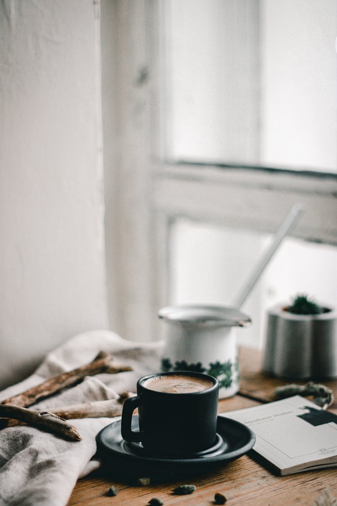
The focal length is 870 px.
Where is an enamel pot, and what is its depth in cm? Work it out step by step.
Position in the image: (203, 342)
Edge pixels: (166, 306), (239, 376)
Size in pixels = sqrt((239 - 166)**2 + (376 - 306)**2) = 101 px
True size ~ 11.3 cm
Distance = focal length * true size / size in pixels = 870 * 11.3 / 101 = 97.3 cm
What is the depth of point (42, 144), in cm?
101.4
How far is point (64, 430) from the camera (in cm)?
82.7
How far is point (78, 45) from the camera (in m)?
1.039
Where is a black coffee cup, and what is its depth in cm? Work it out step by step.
Position in the image: (174, 412)
Edge pixels: (121, 427), (217, 400)
Size in pixels = sqrt((217 - 121)**2 + (427 - 400)**2) = 100 px
True size ~ 9.1 cm
Distance = focal length * true size / size in pixels = 870 * 9.1 / 100 = 79.2 cm
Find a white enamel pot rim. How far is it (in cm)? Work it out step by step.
Position in the image: (204, 316)
Edge pixels: (157, 312), (250, 320)
Size in pixels = sqrt((250 - 157)**2 + (320 - 312)**2) = 93 px
True size ~ 11.1 cm
Distance = focal length * true size / size in pixels = 870 * 11.1 / 93 = 103.8 cm
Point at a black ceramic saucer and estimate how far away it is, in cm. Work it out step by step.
Position in the image: (164, 465)
Edge pixels: (100, 456), (252, 446)
Size in pixels = sqrt((252 - 100)**2 + (456 - 446)**2) = 152 px
True size ~ 14.0 cm
Distance = focal length * true size / size in pixels = 870 * 14.0 / 152 = 80.1 cm
